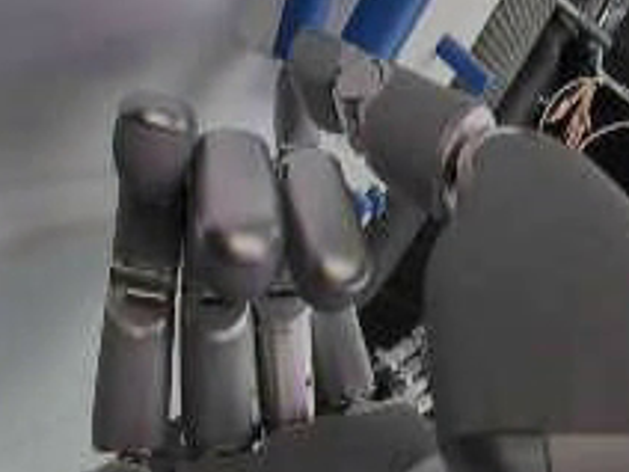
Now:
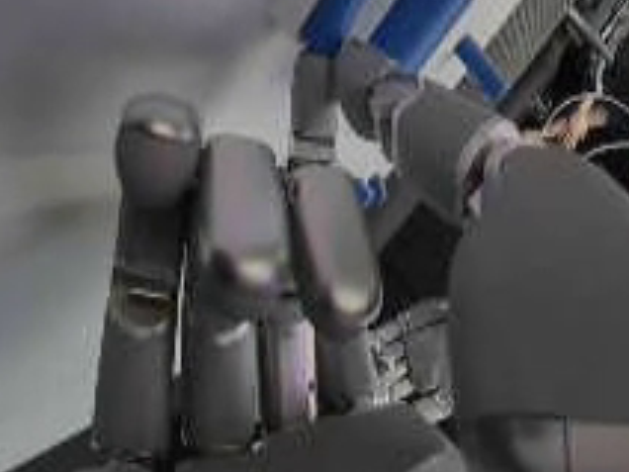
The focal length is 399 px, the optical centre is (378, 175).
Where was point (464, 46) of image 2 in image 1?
[444, 46]
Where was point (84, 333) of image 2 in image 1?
[85, 357]
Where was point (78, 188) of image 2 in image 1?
[69, 212]
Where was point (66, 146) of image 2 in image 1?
[58, 170]
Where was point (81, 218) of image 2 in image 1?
[75, 239]
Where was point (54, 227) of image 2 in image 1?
[54, 248]
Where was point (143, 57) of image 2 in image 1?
[121, 82]
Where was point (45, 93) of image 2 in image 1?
[35, 120]
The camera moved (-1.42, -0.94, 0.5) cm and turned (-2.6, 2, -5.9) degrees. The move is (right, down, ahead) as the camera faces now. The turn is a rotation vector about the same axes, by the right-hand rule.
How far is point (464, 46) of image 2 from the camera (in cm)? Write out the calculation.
Same point in image 1: (444, 46)
Lens distortion: too large to triangulate
Depth by eye ≈ 25.3 cm
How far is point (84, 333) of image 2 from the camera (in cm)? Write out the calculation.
Same point in image 1: (85, 357)
Lens distortion: too large to triangulate
Depth by eye ≈ 14.8 cm
